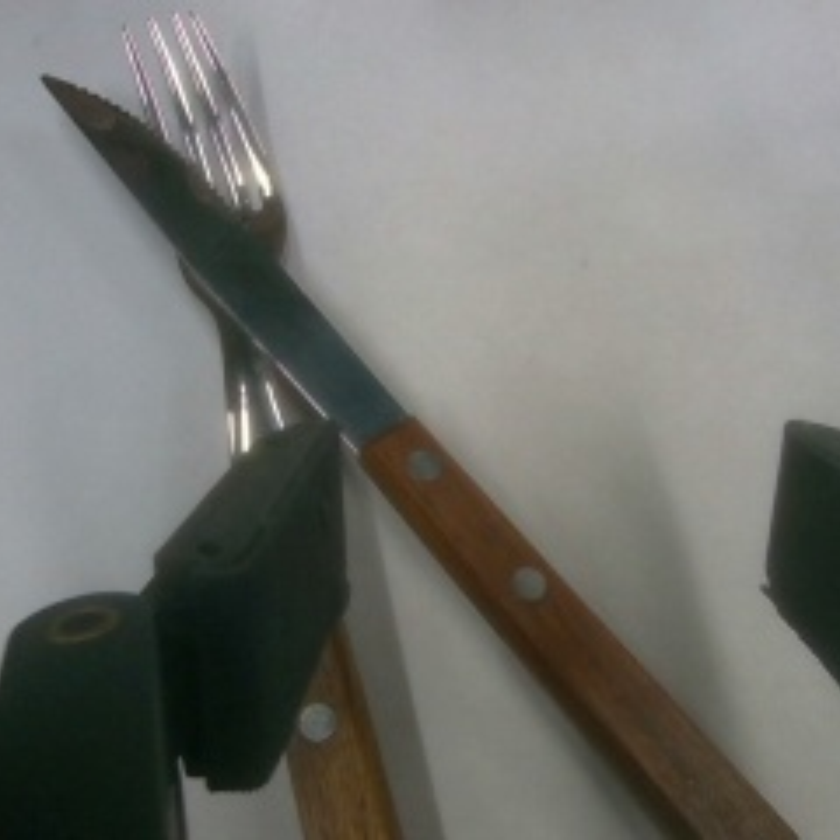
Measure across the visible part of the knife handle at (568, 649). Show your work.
Real span ~ 1.4 cm
Opposite edges: (537, 678), (599, 622)
Span in the image = sqrt((599 - 537)**2 + (678 - 622)**2) = 84 px
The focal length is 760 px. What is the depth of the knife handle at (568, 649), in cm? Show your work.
Depth = focal length * real span / span in the image = 760 * 1.4 / 84 = 12.7 cm
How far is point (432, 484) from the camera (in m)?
0.133
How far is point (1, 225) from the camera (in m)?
0.164
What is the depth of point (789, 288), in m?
0.150
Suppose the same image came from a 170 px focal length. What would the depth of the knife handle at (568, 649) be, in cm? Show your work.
Depth = focal length * real span / span in the image = 170 * 1.4 / 84 = 2.8 cm
